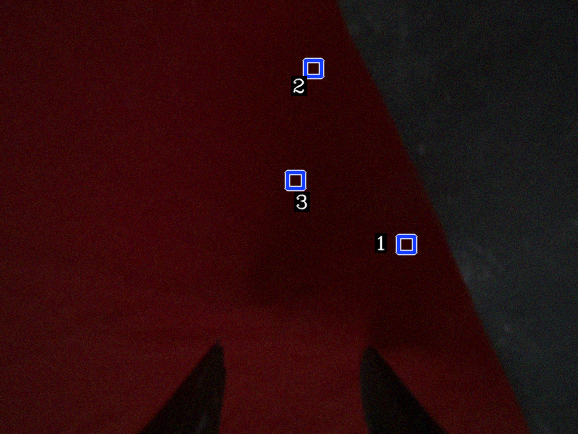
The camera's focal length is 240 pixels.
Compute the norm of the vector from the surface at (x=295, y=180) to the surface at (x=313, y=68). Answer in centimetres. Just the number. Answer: 3.7
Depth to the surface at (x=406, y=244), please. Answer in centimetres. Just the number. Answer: 9.2
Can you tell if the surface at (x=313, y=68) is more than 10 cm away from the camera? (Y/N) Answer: N
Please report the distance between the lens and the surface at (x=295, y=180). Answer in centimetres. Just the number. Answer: 9.6
